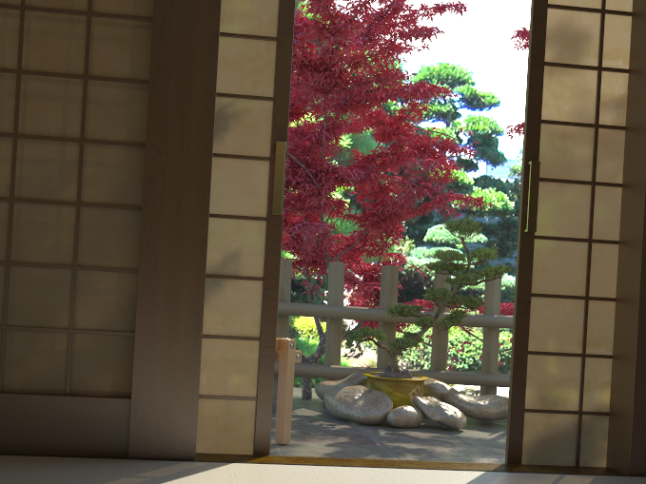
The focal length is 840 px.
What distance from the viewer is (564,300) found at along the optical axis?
3.72 metres

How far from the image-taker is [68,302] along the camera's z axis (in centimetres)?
326

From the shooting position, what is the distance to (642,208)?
3.59 metres

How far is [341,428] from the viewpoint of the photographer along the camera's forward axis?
4.91 meters

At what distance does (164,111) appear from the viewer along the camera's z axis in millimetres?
3266

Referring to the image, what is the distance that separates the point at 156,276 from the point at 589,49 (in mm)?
2113

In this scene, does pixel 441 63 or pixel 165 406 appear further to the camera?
pixel 441 63

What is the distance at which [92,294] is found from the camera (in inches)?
129

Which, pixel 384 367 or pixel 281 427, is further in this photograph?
pixel 384 367

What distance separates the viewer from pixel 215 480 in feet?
9.47

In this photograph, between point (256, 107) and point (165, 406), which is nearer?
point (165, 406)

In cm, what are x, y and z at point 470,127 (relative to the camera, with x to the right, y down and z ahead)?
(172, -133, 1011)

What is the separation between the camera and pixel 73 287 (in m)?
3.26

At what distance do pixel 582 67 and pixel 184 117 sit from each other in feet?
5.75

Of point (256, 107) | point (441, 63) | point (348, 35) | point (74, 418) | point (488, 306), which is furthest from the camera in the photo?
point (441, 63)

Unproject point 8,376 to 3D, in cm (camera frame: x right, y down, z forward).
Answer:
(-123, 52, 320)

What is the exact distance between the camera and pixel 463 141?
10.1 m

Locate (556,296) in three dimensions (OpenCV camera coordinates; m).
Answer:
(1.01, 0.24, 3.70)

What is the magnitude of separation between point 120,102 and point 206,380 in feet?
3.86

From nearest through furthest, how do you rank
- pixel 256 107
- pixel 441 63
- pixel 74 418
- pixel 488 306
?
pixel 74 418
pixel 256 107
pixel 488 306
pixel 441 63

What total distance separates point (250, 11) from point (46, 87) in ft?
2.94

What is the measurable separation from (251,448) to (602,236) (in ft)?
5.82

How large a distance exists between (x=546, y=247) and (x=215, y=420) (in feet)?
5.26
